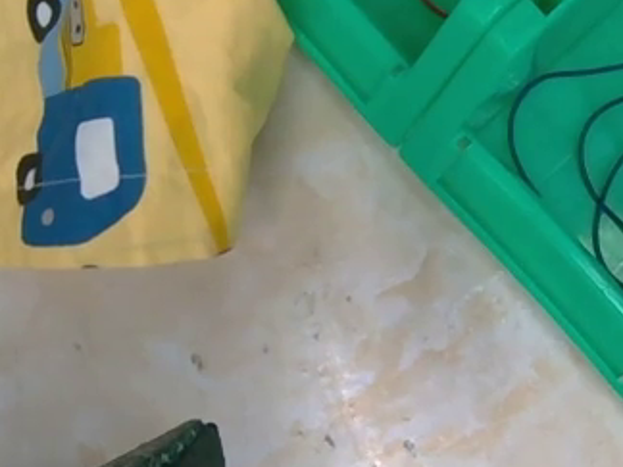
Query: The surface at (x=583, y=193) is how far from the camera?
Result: 288 mm
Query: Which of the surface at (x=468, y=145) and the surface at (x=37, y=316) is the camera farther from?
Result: The surface at (x=37, y=316)
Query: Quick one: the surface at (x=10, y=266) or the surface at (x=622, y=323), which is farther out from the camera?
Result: The surface at (x=10, y=266)
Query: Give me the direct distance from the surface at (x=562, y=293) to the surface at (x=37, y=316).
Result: 192 mm
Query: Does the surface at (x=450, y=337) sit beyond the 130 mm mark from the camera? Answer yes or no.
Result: Yes
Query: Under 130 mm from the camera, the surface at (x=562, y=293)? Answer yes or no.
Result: No
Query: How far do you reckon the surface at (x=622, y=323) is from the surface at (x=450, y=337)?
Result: 72 mm
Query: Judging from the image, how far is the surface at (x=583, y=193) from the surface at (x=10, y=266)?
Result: 196 mm
